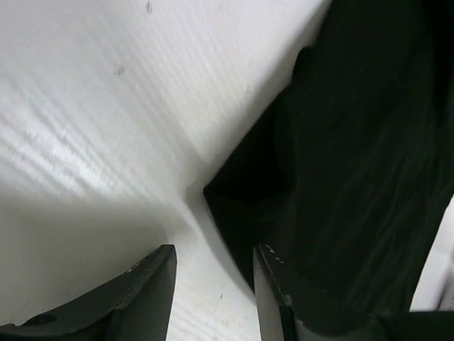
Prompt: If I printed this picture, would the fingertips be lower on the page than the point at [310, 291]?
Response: no

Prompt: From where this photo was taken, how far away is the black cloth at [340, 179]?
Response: 24.9 centimetres

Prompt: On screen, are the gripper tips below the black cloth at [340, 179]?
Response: yes

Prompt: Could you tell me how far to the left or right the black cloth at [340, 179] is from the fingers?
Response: right by 8.5 centimetres

